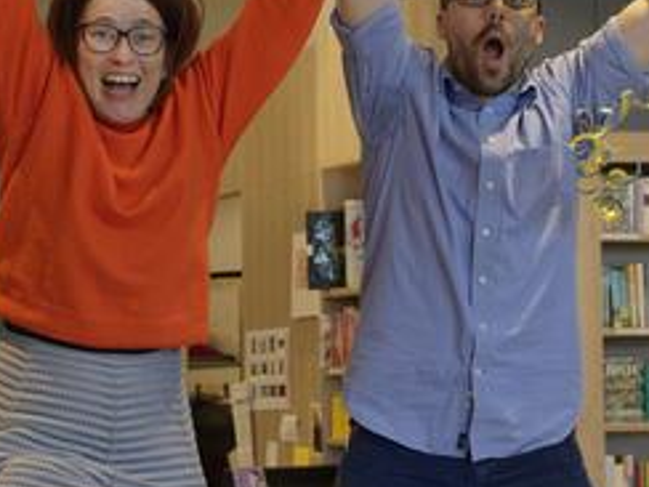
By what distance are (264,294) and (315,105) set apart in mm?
1156

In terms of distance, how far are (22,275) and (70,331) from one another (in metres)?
0.12

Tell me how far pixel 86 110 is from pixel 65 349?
38cm

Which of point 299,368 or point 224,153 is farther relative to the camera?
point 299,368

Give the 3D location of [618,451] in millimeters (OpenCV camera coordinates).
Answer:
(1163, 821, 10409)

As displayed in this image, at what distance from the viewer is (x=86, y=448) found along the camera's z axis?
13.9 feet

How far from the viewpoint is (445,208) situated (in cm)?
456

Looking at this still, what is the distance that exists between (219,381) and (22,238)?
995cm

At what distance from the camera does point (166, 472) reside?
14.1ft

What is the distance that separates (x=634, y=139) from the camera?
10.2m

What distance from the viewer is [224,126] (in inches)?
171

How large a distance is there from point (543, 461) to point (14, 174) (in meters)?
1.03

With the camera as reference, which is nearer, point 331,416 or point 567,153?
point 567,153

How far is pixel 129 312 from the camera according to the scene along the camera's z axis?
4190mm

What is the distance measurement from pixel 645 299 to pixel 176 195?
6313 millimetres

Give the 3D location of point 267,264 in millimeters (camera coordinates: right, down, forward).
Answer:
(-251, 94, 11589)

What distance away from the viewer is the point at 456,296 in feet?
14.8

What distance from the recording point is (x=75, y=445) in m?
4.22

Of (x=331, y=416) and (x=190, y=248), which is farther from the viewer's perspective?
(x=331, y=416)

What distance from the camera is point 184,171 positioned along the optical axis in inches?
167

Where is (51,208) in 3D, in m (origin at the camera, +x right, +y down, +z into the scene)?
(-0.43, -0.05, 4.18)
